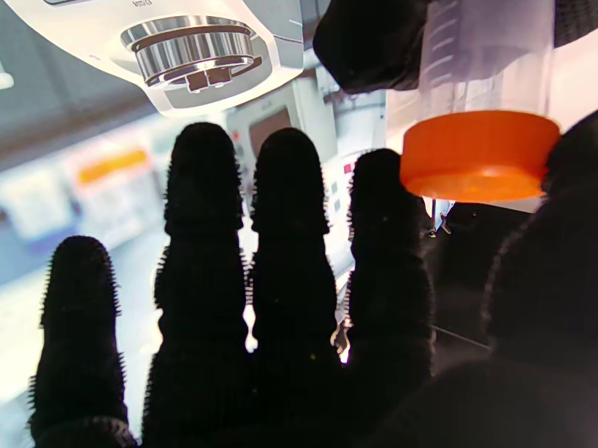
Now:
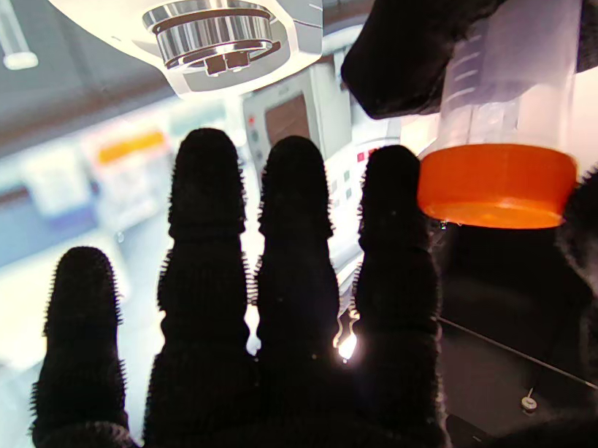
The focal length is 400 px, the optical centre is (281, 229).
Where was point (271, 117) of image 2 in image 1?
[255, 131]
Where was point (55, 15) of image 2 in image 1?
[30, 35]
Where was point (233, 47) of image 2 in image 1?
[214, 63]
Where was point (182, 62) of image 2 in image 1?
[162, 79]
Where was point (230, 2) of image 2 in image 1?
[209, 19]
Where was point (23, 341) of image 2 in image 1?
[6, 369]
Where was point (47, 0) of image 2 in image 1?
[21, 20]
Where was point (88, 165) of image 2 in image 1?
[69, 185]
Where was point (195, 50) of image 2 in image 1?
[176, 67]
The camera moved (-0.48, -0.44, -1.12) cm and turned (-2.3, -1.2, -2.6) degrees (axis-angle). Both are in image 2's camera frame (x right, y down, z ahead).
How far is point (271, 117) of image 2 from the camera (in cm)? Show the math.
Same point in image 1: (255, 131)
Lens distortion: small
Corrected for the turn = (255, 131) rotated by (2.3, 1.2, 2.6) degrees = (268, 113)
Parallax in y = 113 - 117 = -4 px, too small to triangulate
Depth ≈ 90.5 cm
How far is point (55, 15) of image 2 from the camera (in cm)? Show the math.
Same point in image 1: (30, 35)
Lens distortion: small
Corrected for the turn = (30, 35) rotated by (2.3, 1.2, 2.6) degrees = (46, 6)
Parallax in x = 46 - 55 = -9 px, too small to triangulate
Depth ≈ 51.6 cm
